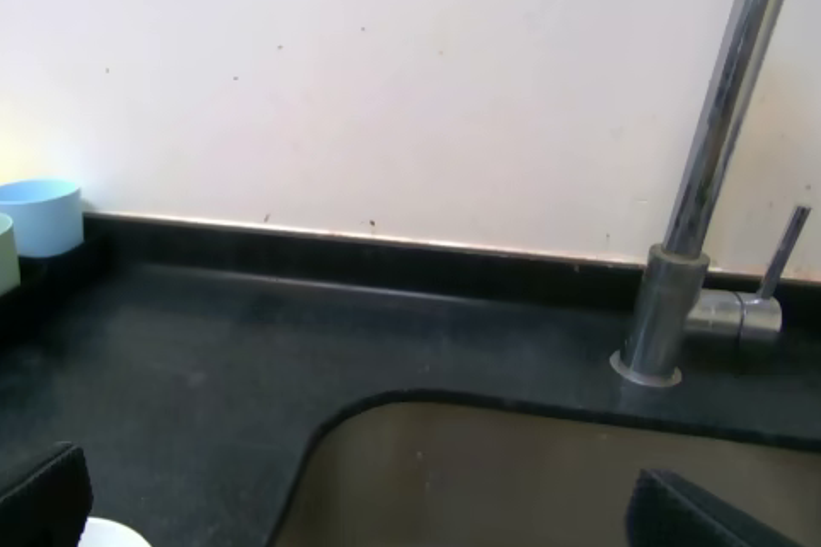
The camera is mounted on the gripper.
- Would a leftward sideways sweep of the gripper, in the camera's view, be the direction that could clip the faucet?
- no
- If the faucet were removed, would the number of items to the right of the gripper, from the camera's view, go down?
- yes
